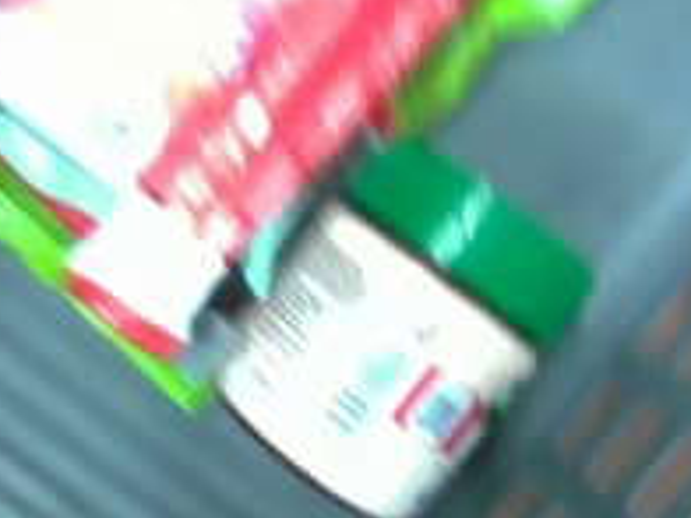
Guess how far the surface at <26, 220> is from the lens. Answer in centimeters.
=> 32.3
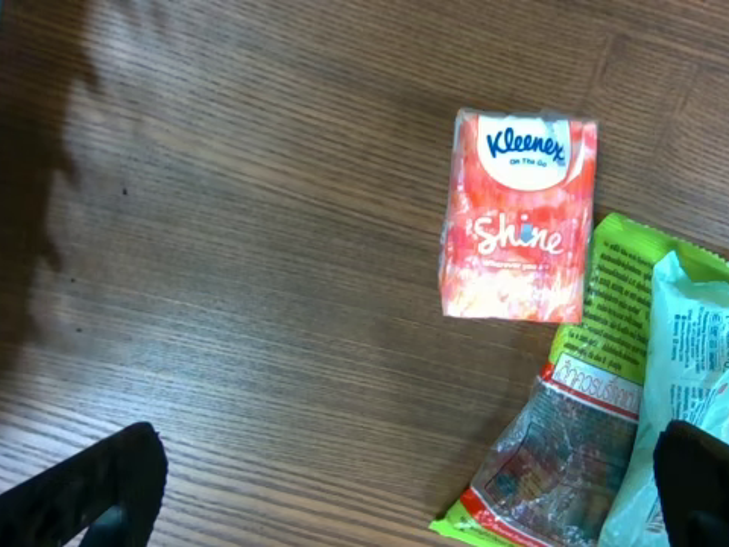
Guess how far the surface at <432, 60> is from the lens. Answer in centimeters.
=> 19.3
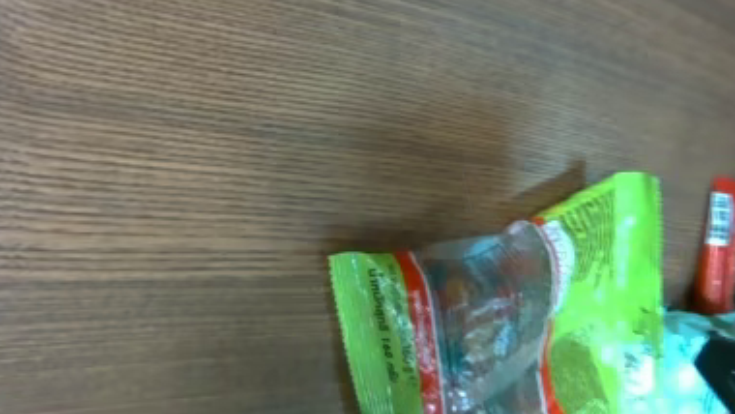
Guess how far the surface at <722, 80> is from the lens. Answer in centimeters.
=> 37.1
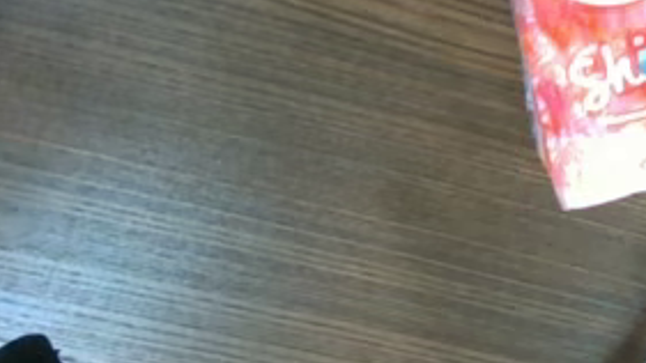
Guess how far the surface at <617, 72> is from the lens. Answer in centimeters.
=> 16.8
